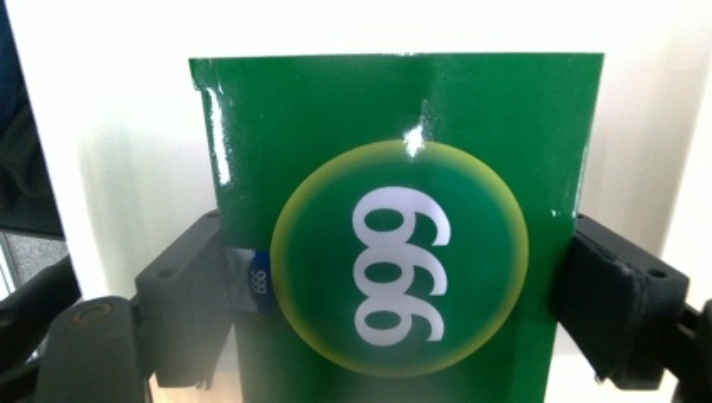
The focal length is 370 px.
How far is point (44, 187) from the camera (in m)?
0.324
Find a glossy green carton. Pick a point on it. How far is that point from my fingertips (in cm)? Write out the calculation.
Where the fingertips would meet: pixel (384, 229), depth ≈ 11.2 cm
Glossy green carton: pixel (398, 158), depth ≈ 7.2 cm
Ahead = object depth - fingertip depth = 7.2 - 11.2 = -4.0 cm
Right of the fingertips ≈ 0.0 cm
Down from the fingertips ≈ -1.7 cm
Distance = √(ahead² + right² + down²) = √((-4.0)² + 0.0² + (-1.7)²) = 4.3 cm
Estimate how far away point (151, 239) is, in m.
0.245
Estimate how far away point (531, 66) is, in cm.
6.7
